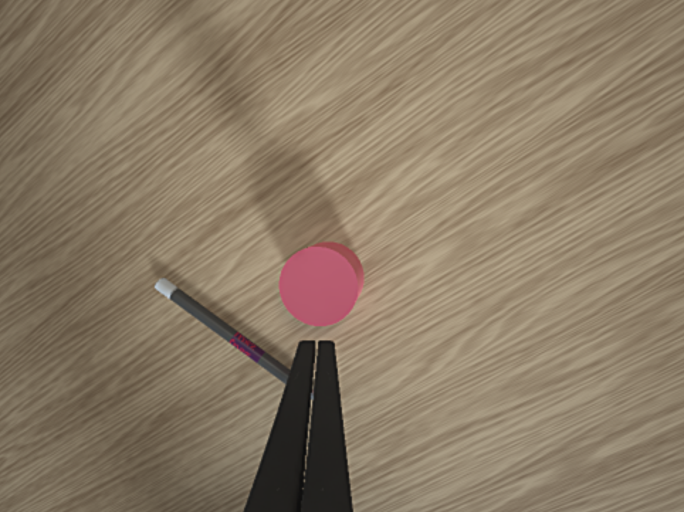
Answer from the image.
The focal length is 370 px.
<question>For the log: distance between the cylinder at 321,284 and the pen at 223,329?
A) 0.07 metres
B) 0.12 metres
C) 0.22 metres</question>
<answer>A) 0.07 metres</answer>
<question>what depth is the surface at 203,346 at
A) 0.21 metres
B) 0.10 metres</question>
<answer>A) 0.21 metres</answer>
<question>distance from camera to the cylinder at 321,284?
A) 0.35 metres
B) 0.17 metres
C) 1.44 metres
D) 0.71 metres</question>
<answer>B) 0.17 metres</answer>
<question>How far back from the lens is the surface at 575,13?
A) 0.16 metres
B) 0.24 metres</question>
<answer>A) 0.16 metres</answer>
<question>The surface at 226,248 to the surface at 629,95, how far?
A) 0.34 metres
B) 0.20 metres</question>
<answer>B) 0.20 metres</answer>
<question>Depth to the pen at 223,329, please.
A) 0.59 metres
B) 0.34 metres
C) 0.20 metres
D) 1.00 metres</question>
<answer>C) 0.20 metres</answer>
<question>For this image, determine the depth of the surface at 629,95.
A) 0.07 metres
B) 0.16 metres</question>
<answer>B) 0.16 metres</answer>
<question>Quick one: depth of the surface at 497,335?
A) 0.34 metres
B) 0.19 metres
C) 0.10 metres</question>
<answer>B) 0.19 metres</answer>
